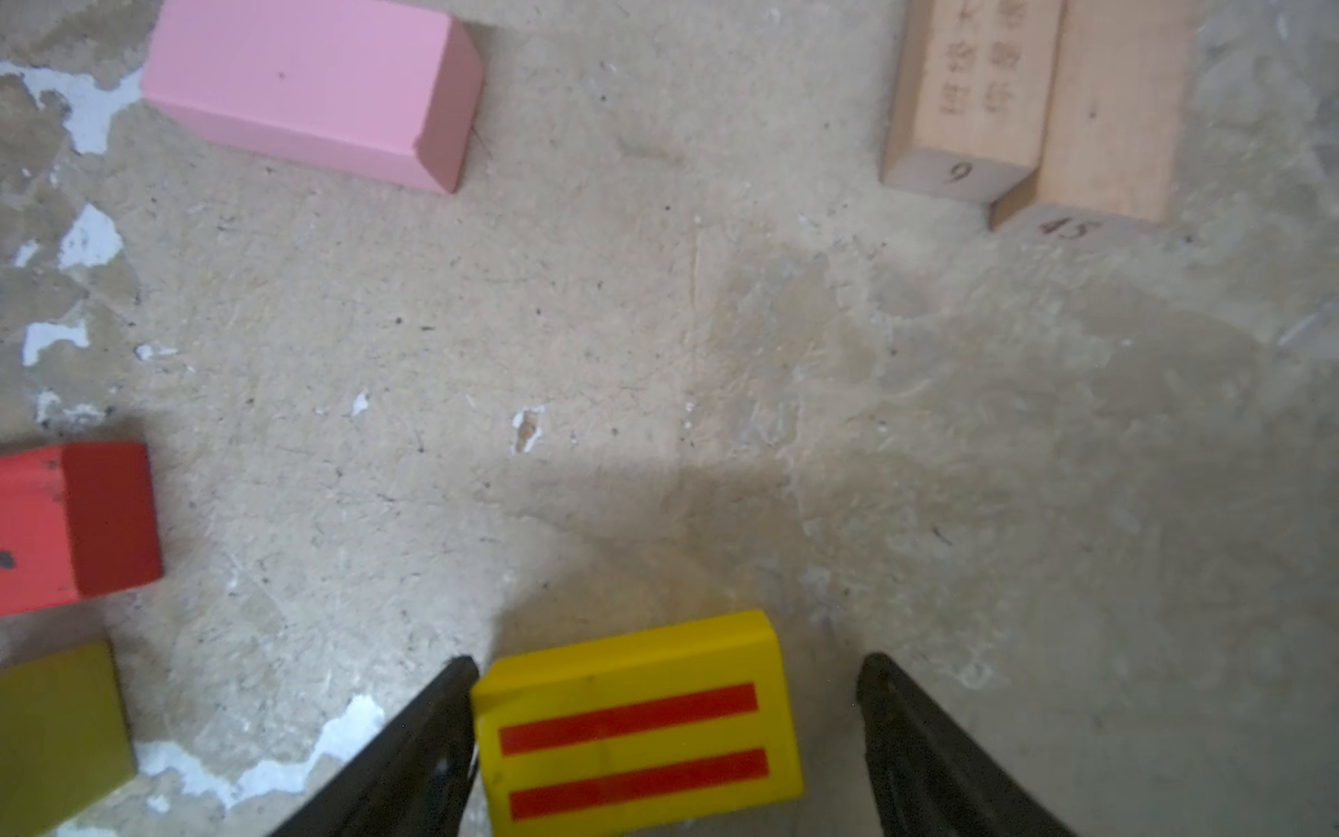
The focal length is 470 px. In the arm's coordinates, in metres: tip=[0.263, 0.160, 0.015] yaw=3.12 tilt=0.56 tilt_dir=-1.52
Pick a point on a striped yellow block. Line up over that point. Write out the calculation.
Striped yellow block: pixel (634, 730)
Where the gripper would land: (662, 685)
Gap right in the image ≈ -0.004 m
Gap up in the image ≈ -0.002 m
Image right, in the arm's axes = (cos(yaw), sin(yaw)) = (cos(3.12), sin(3.12)) = (-1.000, 0.022)
Image up, in the arm's axes = (-sin(yaw), cos(yaw)) = (-0.022, -1.000)
Move = gap right · image right + gap up · image up = -0.004 · (-1.000, 0.022) + (-0.002) · (-0.022, -1.000) = (0.004, 0.002) m
Goal = tip + move = (0.263, 0.160) + (0.004, 0.002) = (0.267, 0.162) m
Distance to move = √(0.004² + 0.002²) = 0.004 m
Lined up to begin with (within 0.02 m)? 0.004 < 0.02, so yes
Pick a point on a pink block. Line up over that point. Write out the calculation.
Pink block: pixel (346, 85)
Where the gripper would land: (662, 685)
Gap right in the image ≈ -0.061 m
Gap up in the image ≈ 0.113 m
Image right, in the arm's axes = (cos(yaw), sin(yaw)) = (cos(3.12), sin(3.12)) = (-1.000, 0.022)
Image up, in the arm's axes = (-sin(yaw), cos(yaw)) = (-0.022, -1.000)
Move = gap right · image right + gap up · image up = -0.061 · (-1.000, 0.022) + 0.113 · (-0.022, -1.000) = (0.059, -0.114) m
Goal = tip + move = (0.263, 0.160) + (0.059, -0.114) = (0.322, 0.046) m
Distance to move = √(0.059² + (-0.114)²) = 0.128 m
Lined up to begin with (within 0.02 m)? 0.128 ≥ 0.02, so no
